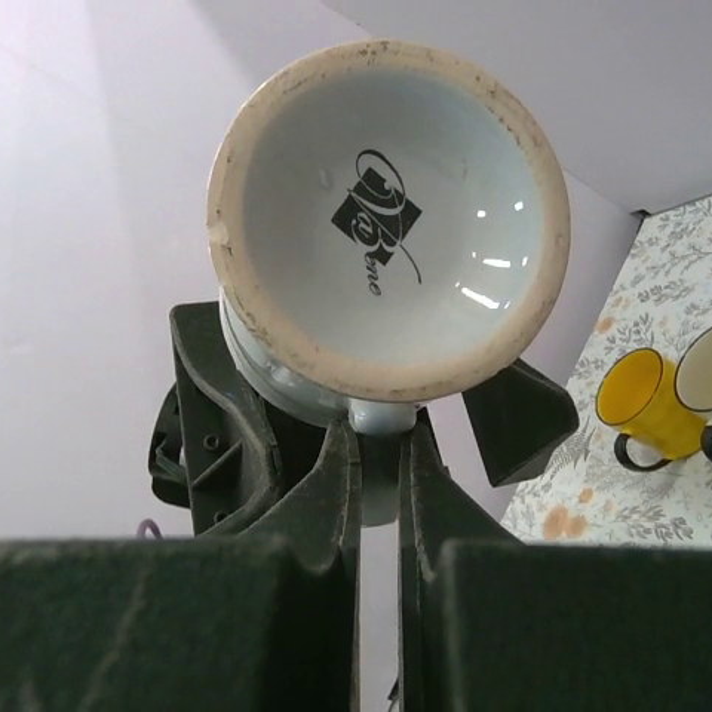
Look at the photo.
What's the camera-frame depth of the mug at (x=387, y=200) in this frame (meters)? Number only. 0.109
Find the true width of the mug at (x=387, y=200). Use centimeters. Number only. 6.3
